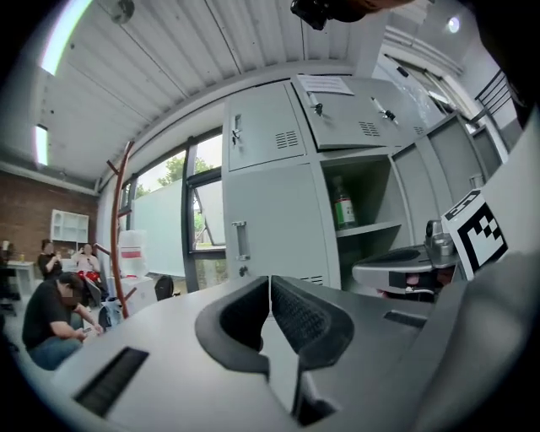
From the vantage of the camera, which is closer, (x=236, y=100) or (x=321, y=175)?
(x=321, y=175)

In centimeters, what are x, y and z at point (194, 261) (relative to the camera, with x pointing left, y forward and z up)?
(85.9, 128.2, -54.7)

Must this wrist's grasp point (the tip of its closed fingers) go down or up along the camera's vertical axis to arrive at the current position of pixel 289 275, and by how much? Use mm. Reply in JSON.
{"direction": "down", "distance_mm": 111}

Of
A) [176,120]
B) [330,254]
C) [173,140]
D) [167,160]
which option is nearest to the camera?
[330,254]

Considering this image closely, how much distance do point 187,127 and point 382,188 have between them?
2.071m

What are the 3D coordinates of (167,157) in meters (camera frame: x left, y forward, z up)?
(1.657, 1.639, 0.917)

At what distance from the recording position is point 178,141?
1500 millimetres

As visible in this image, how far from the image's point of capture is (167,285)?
128.2 cm

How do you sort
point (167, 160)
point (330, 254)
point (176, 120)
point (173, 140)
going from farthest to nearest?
point (167, 160), point (173, 140), point (176, 120), point (330, 254)

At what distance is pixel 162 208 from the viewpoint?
152.9cm

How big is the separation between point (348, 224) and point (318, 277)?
0.728ft

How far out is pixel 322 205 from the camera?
332 mm

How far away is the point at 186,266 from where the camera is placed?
48.99 inches

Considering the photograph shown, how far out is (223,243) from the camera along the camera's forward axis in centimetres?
142.6

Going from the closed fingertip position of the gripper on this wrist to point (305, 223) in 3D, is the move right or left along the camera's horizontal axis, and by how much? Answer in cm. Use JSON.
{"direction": "right", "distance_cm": 8.7}

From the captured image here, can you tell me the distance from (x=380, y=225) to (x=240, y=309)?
1.401 feet

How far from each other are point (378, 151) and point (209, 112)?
5.625 feet

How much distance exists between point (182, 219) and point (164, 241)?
0.601m

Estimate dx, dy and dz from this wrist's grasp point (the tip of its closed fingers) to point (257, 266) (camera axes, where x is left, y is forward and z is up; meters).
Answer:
(0.042, 0.224, -0.090)

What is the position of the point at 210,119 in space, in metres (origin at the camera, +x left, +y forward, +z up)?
(0.743, 1.297, 1.184)

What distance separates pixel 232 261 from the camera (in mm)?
348

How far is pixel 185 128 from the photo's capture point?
1325mm

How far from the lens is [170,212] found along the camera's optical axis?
1.473 m

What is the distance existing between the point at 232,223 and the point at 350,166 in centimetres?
42.2

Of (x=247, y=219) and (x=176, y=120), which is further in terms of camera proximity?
(x=176, y=120)

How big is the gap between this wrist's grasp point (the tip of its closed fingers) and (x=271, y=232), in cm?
23.2

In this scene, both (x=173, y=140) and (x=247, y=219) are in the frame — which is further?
(x=173, y=140)
